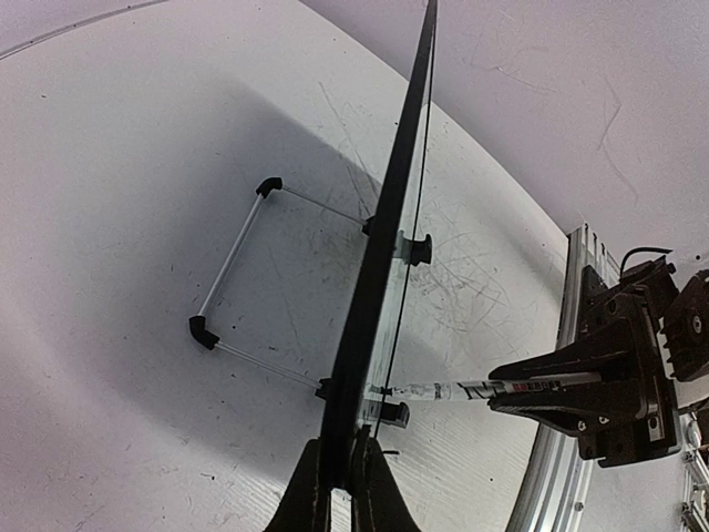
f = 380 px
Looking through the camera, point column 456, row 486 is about 27.4 centimeters away.
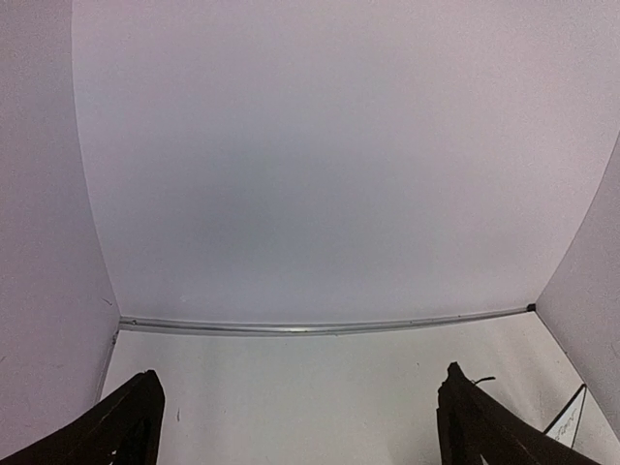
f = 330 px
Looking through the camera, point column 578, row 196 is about 63.1 centimeters away.
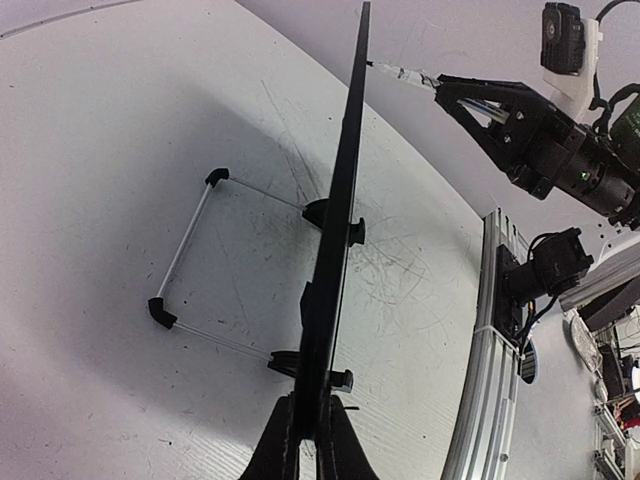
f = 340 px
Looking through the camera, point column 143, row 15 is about 39.5 centimeters away.
